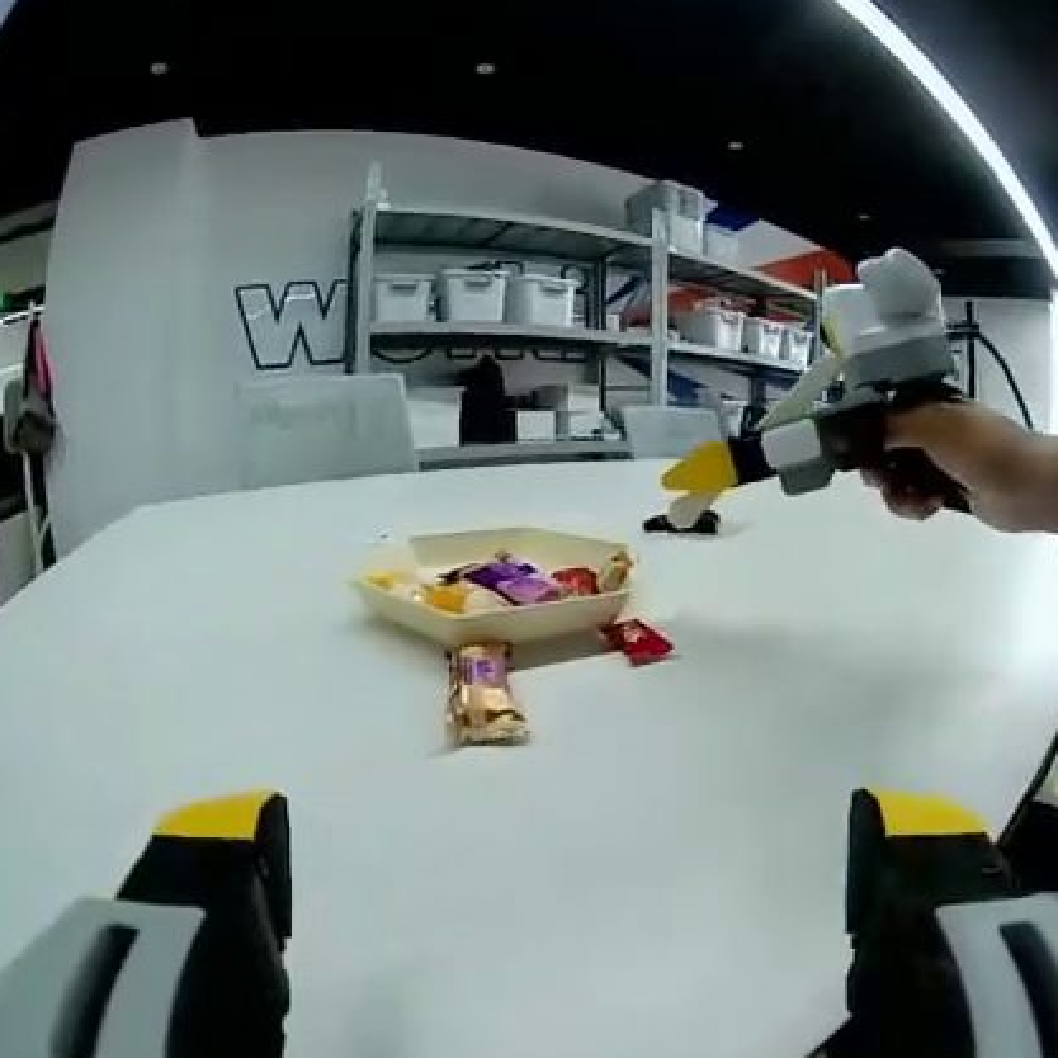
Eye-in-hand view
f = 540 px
[INFO] the white table at (x=128, y=716) z-depth: 21.8 cm
[INFO] farthest of the beige tray at (x=409, y=617) and the gold-wrapped bar at (x=485, y=693): The beige tray
[INFO] depth reading for the red packet at (x=635, y=638): 32.9 cm
[INFO] the beige tray at (x=409, y=617) / the white table at (x=128, y=716) distance: 19.4 cm
[INFO] the gold-wrapped bar at (x=485, y=693) width estimate: 3.1 cm
